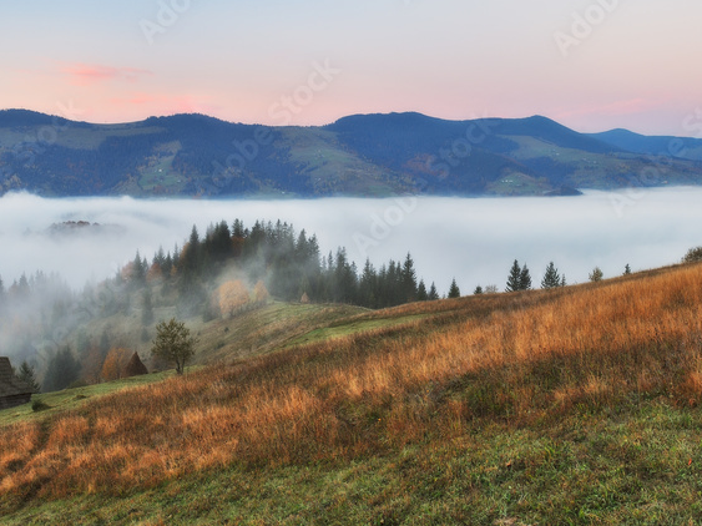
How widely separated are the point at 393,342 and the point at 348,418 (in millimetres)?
9367

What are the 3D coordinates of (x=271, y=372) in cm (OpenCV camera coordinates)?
(-327, 450, 1979)

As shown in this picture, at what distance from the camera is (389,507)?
22.1 ft

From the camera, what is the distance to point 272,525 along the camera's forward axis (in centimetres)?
716

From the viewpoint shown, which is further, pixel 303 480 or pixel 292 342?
pixel 292 342

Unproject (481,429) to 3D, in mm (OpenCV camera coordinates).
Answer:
(2325, 2997, 8719)

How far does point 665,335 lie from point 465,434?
504 centimetres

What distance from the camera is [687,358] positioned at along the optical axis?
8825mm

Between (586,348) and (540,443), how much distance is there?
167 inches

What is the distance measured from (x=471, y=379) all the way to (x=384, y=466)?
375cm

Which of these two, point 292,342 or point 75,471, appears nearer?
point 75,471

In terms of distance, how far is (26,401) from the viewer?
43555 millimetres

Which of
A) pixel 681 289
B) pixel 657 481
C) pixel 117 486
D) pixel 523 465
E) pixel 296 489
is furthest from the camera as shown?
pixel 681 289

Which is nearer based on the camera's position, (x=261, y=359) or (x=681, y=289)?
(x=681, y=289)

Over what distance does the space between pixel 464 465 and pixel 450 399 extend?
2950mm

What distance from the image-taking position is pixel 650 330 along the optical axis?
35.3 feet

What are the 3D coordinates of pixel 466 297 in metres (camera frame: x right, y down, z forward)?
(9.84, 3.07, 42.14)

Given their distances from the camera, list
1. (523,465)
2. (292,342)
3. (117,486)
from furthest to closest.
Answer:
(292,342)
(117,486)
(523,465)

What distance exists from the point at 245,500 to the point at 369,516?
9.24ft

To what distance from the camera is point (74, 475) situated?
478 inches

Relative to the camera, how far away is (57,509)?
34.5 feet

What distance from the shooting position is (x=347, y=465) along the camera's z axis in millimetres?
8754

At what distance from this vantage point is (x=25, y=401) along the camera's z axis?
1722 inches
